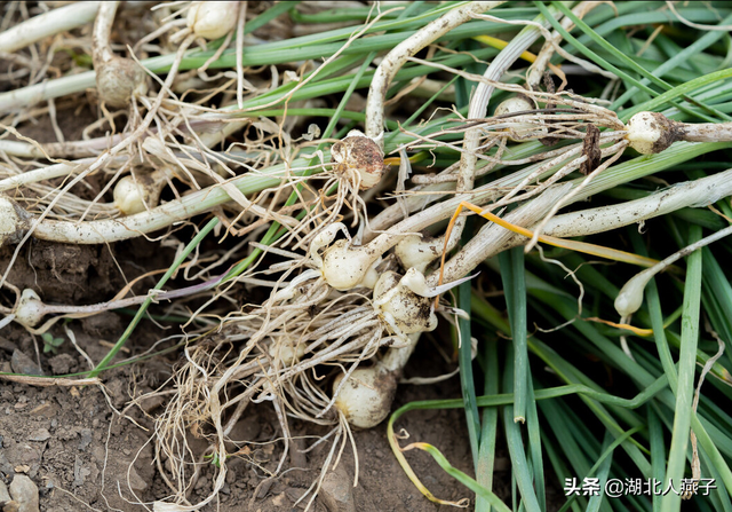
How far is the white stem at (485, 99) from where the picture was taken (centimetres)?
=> Roughly 22.7 cm.
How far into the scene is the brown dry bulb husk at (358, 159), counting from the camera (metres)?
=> Roughly 0.214 m.
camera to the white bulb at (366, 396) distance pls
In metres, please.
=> Roughly 0.231 m.
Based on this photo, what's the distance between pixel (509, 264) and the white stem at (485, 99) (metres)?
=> Roughly 0.051 m.
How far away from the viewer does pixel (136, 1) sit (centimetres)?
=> Roughly 26.7 cm.
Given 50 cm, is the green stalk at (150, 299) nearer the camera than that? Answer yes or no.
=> Yes.
